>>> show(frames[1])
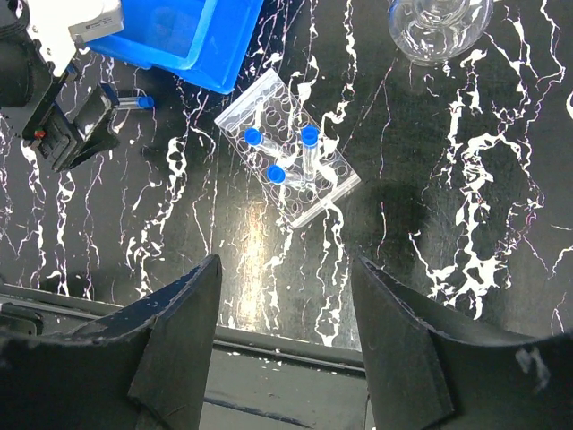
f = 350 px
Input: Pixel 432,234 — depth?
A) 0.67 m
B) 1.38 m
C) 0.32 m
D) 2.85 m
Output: C
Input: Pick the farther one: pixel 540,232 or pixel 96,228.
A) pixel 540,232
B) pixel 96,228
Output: B
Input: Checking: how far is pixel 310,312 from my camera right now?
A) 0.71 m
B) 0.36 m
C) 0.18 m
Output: B
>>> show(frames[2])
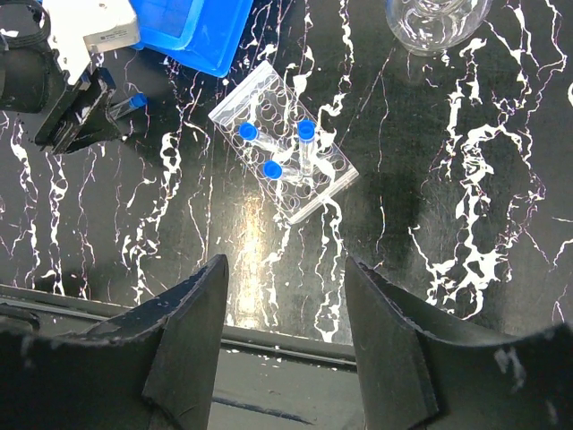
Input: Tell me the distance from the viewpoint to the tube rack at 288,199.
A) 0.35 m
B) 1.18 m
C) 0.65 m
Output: A
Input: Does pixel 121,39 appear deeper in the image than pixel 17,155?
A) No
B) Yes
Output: A
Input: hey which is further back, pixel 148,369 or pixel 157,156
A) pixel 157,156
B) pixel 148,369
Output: A
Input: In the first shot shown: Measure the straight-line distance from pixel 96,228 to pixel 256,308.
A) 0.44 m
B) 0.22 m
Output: B
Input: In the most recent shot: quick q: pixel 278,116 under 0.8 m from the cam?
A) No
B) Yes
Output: B
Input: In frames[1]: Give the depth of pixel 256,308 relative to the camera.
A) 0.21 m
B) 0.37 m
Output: B
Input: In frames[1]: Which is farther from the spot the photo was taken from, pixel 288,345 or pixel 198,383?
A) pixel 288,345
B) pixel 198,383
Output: A
